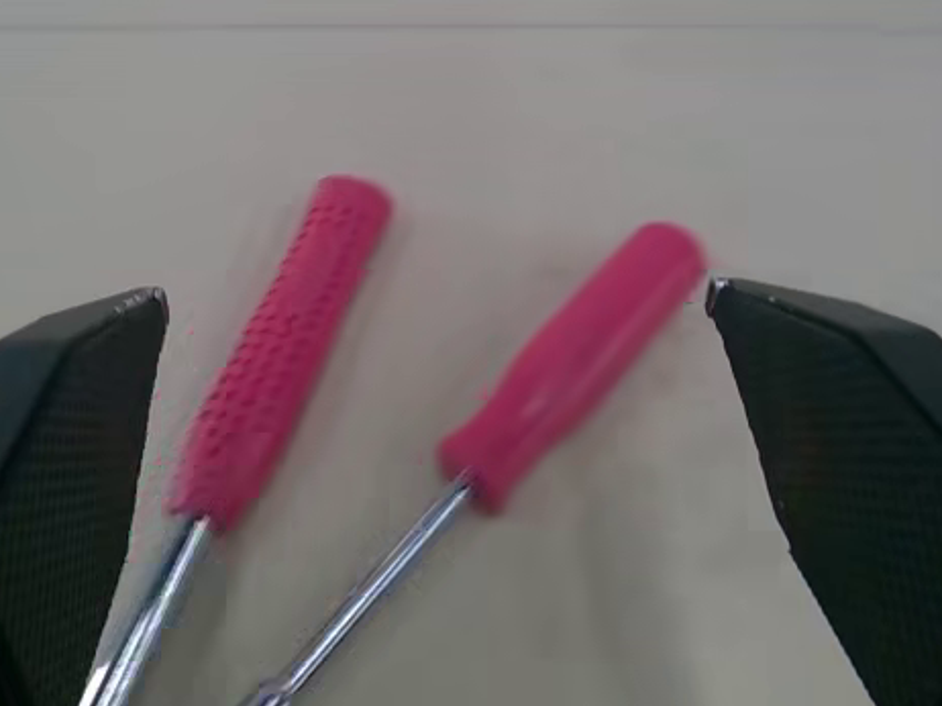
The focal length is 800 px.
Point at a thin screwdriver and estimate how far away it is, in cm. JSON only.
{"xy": [553, 384], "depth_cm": 17.8}
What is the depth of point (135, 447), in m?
0.089
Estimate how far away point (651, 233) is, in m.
0.202
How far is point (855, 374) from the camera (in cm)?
7.1
